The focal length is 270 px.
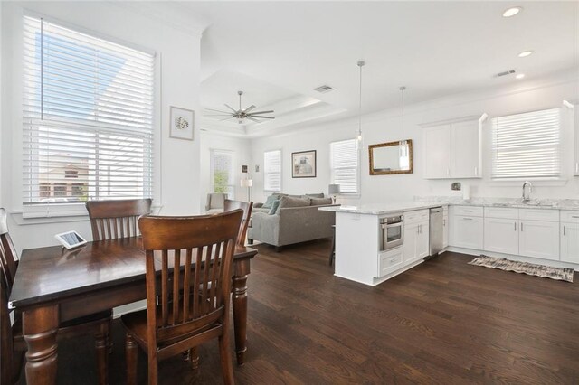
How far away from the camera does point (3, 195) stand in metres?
1.99

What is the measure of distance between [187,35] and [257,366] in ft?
10.3

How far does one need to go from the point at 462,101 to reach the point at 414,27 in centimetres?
277

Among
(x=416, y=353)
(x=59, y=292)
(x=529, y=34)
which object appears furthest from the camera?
(x=529, y=34)

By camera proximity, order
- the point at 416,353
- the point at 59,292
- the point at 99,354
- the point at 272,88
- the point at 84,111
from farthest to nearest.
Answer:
the point at 272,88 > the point at 84,111 > the point at 416,353 > the point at 99,354 > the point at 59,292

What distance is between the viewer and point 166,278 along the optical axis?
1.19 m

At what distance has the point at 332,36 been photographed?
3189 mm

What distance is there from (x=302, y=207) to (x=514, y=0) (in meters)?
3.83

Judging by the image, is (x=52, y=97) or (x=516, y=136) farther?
(x=516, y=136)

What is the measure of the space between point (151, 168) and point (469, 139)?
513cm

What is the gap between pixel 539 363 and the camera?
181 centimetres

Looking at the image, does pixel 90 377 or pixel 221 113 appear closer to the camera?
pixel 90 377

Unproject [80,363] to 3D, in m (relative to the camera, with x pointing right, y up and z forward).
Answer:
(-1.38, -1.13, 1.81)

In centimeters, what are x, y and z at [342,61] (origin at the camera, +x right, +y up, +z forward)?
(73, 182, 380)

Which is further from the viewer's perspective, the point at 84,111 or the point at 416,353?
the point at 84,111

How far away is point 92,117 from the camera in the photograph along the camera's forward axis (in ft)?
7.81

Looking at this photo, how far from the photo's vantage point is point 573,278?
3434mm

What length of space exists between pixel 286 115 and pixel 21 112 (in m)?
5.84

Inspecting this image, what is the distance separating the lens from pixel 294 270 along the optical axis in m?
3.81

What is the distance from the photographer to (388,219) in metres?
3.33

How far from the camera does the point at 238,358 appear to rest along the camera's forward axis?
1.80m

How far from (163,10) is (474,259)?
5.32 m

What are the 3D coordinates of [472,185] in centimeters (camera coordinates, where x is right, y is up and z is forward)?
(334, 12, 500)
